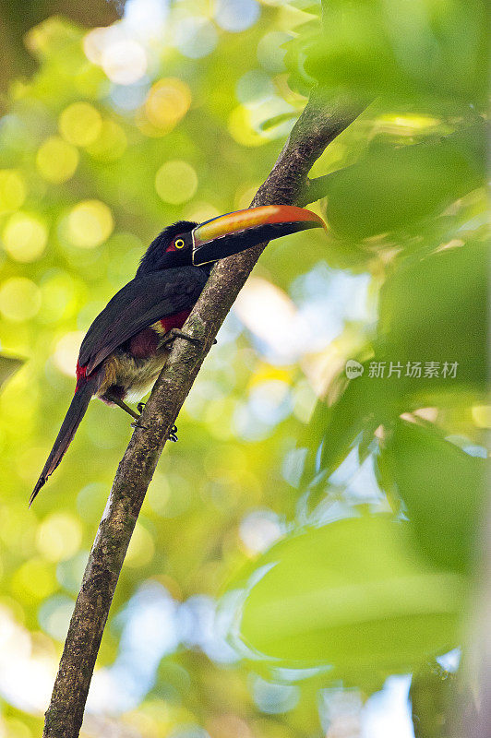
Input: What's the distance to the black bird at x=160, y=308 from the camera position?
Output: The black bird at x=160, y=308 appears at a camera distance of 87.4 cm.
